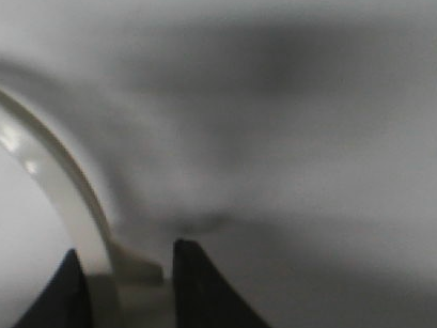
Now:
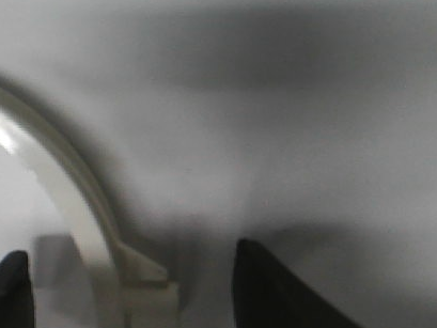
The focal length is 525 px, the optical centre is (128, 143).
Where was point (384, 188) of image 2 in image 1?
[266, 209]
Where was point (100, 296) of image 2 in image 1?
moved
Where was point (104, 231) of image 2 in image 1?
moved
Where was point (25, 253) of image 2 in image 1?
on the gripper
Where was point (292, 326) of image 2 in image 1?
on the gripper
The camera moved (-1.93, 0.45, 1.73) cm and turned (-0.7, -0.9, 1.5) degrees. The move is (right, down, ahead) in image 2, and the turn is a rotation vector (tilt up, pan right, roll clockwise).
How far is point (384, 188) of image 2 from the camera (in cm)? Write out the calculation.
Match in image 1: (266, 209)
Lens distortion: small
Without the rotation = (266, 209) rotated by (0.7, 0.9, -1.5) degrees = (276, 199)
Shift in x = 276 - 384 = -108 px
Pixels from centre = 276 - 128 = 148 px
Depth = (focal length * move right - pixels from centre * move ahead) / shift = (525 * (-1.93) - 148 * 1.73) / (-108) = (-1013.25 - 256.04) / (-108) = -1269.29 / (-108) = 11.8 cm
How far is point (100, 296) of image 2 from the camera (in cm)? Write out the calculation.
Match in image 1: it moved, so can't triangulate
Depth ~ 10.6 cm
